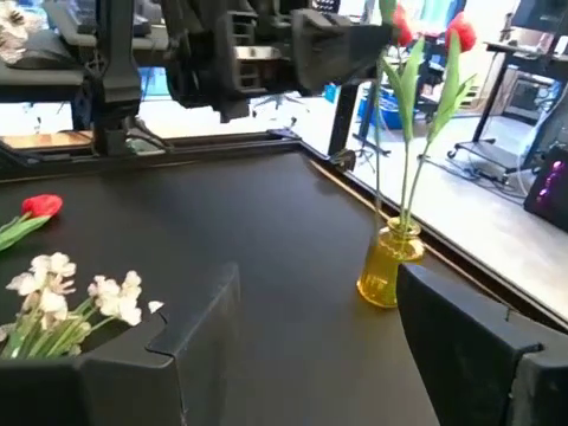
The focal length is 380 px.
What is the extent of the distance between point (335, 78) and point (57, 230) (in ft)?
1.291

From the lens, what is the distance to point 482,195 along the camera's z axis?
2.834 meters

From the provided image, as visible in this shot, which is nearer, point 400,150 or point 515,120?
point 400,150

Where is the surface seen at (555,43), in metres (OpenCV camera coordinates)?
(1.894, -1.185, 2.622)

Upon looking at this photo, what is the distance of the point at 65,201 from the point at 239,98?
38.6 centimetres

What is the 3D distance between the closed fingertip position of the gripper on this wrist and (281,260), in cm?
38.2

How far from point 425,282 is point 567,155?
302.7 centimetres

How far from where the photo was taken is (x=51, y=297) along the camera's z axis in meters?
0.323

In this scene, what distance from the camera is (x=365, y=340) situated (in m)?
0.393

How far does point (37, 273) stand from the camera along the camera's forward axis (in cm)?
33.3

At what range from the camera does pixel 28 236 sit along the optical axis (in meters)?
0.465

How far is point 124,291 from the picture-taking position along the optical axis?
0.362 m

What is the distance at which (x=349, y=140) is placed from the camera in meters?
2.732

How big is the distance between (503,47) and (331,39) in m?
3.363

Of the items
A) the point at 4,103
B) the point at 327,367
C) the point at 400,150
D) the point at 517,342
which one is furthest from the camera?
the point at 400,150

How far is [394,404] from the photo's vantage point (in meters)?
0.334

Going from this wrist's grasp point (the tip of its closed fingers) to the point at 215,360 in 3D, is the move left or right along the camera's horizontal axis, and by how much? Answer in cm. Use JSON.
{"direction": "left", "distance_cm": 2.7}

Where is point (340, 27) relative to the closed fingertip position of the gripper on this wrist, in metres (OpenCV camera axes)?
(0.029, -0.155, 0.173)

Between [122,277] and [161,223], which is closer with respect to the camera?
[122,277]

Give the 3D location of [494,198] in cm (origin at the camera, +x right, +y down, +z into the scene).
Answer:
(156.0, -11.0, 281.6)

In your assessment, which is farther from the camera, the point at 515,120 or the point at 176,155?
the point at 515,120

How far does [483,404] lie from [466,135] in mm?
4249

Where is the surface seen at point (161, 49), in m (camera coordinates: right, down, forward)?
(-0.289, -0.387, 0.910)

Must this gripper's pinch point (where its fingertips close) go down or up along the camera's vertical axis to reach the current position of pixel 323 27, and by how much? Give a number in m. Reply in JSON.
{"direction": "up", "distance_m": 0.156}

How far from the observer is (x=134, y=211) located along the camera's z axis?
1.786ft

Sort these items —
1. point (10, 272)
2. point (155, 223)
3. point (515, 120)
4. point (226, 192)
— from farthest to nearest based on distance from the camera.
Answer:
point (515, 120) > point (226, 192) > point (155, 223) > point (10, 272)

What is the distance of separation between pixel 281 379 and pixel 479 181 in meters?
3.166
